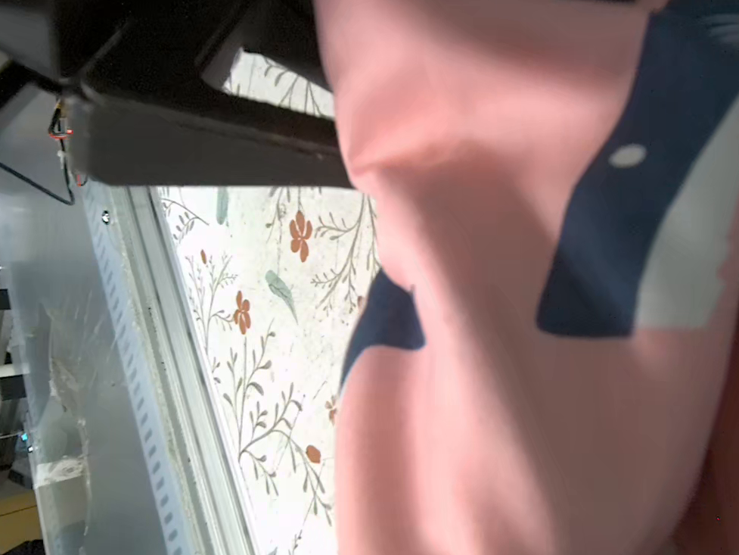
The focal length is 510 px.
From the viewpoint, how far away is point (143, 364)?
394mm

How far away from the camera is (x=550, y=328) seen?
0.231 feet

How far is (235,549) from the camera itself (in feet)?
0.98

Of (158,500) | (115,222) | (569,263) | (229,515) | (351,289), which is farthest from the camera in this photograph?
(115,222)

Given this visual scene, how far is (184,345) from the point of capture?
1.123ft

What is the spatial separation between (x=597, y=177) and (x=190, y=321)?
298 millimetres

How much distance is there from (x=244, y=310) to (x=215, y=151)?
0.17 m

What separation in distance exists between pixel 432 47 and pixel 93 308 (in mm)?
477

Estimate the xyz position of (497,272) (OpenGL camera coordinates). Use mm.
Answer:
(19, 1, -73)

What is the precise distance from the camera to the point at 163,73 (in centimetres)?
10.7

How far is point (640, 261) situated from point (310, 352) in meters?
0.18

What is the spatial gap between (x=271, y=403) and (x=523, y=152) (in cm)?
21.0

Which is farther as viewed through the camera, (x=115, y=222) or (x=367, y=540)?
(x=115, y=222)

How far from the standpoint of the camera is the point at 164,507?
0.38 metres

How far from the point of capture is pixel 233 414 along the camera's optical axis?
0.29 metres

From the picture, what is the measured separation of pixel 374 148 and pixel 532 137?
27mm

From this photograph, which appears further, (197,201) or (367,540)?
(197,201)

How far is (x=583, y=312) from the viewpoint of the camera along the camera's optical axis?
7.0 cm

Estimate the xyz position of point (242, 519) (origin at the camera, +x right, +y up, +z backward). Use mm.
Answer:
(-68, -126, -290)

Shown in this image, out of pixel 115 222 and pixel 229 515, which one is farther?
pixel 115 222

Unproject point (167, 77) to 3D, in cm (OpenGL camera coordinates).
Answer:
(-3.7, 3.5, -10.7)

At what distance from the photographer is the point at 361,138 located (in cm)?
9.1

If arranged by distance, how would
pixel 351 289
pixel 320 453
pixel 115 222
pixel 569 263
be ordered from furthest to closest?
pixel 115 222 → pixel 320 453 → pixel 351 289 → pixel 569 263
